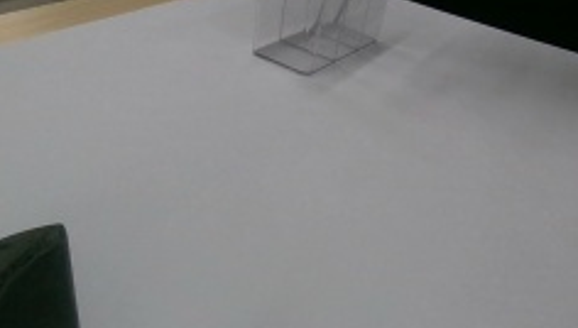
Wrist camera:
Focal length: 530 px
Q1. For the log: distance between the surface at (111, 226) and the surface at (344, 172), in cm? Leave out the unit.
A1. 14.2

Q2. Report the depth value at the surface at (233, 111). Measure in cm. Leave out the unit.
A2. 37.2

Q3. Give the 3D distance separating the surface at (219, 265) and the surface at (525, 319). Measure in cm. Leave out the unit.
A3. 14.8

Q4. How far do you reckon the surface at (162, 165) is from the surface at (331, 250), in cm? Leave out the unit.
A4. 11.1

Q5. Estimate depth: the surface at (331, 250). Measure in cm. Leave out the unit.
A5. 26.8

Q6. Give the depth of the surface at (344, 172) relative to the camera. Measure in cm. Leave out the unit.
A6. 32.9

